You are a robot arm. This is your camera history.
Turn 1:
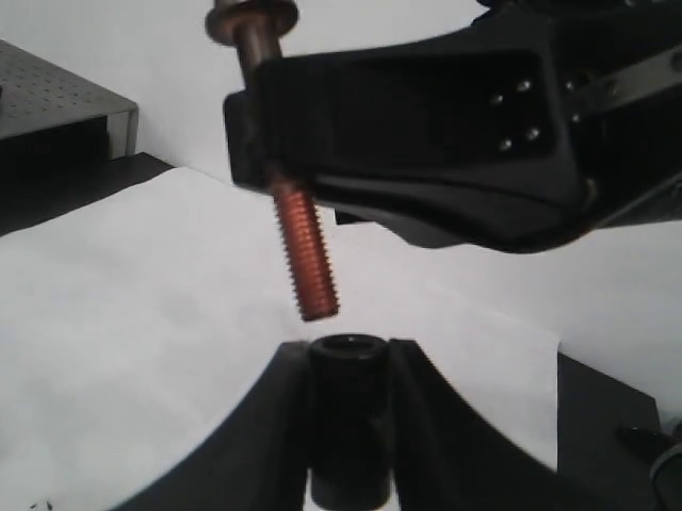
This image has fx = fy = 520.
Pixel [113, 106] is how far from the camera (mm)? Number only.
714
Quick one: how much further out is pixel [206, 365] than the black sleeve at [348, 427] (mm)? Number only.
360
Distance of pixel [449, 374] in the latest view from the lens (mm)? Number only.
545
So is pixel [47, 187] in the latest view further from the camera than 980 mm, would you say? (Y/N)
N
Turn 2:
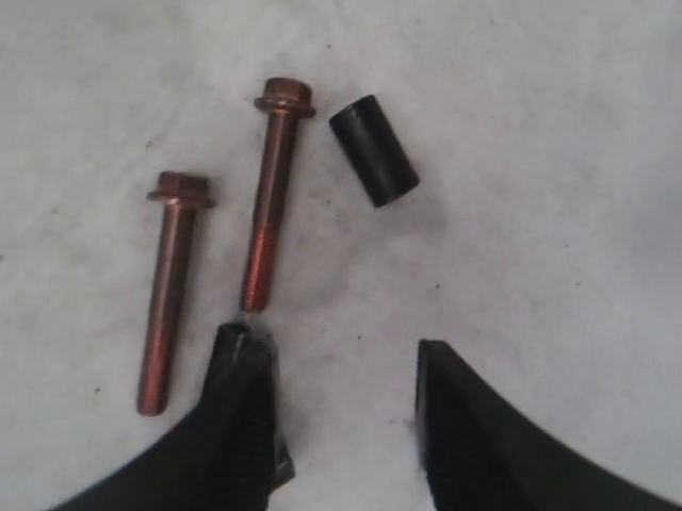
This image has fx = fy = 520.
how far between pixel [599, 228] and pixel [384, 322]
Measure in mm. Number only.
89
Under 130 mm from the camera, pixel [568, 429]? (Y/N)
N
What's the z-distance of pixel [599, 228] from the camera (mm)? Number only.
197
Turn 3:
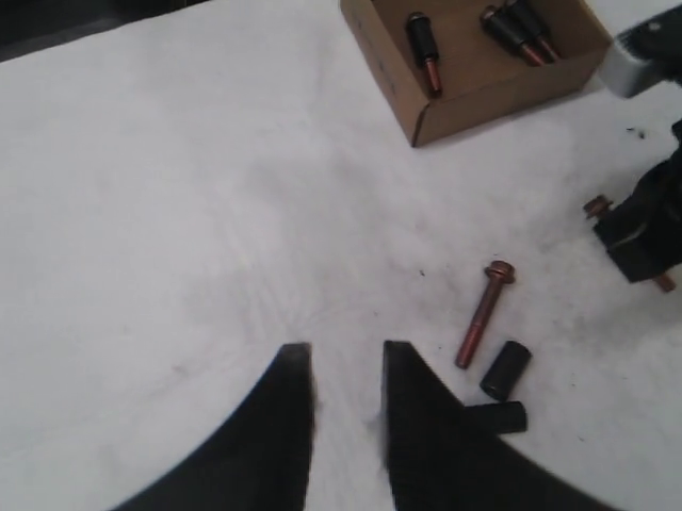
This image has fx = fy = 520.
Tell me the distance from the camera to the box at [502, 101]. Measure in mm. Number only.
370
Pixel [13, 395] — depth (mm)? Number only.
313
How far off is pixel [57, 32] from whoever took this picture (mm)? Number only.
418
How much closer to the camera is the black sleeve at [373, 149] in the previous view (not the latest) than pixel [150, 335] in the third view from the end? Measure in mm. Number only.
305
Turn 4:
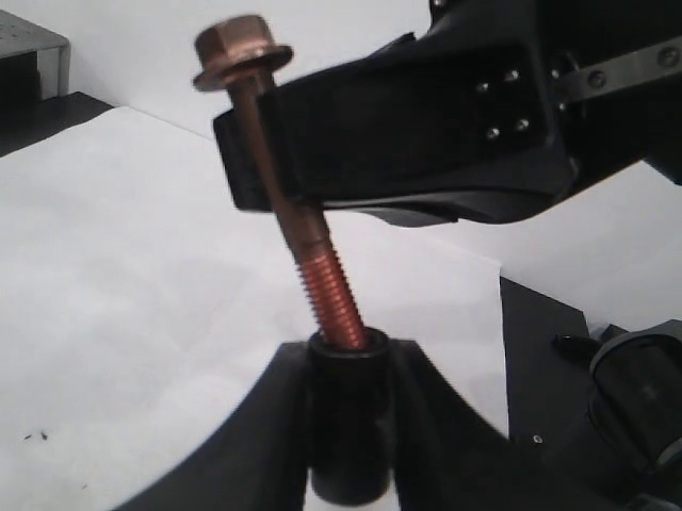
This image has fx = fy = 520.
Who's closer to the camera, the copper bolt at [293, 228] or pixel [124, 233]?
copper bolt at [293, 228]
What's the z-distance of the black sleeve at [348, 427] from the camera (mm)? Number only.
104
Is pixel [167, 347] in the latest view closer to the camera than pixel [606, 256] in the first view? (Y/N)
Y
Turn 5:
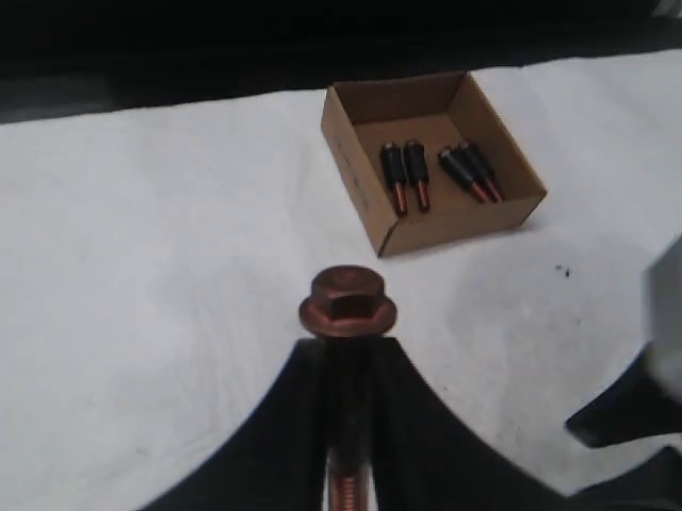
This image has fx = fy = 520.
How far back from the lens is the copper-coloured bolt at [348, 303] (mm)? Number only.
101
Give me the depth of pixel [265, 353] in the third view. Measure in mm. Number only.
324
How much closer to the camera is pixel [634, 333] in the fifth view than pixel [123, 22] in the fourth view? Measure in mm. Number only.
227
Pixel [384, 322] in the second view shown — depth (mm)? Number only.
181
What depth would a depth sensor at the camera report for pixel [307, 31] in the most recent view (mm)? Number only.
563
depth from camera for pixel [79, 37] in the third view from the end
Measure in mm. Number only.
416
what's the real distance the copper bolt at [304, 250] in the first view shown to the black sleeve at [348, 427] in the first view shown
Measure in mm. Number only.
39
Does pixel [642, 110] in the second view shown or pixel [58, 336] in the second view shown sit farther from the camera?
pixel [642, 110] in the second view shown
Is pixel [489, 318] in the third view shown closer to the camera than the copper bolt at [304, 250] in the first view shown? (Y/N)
N
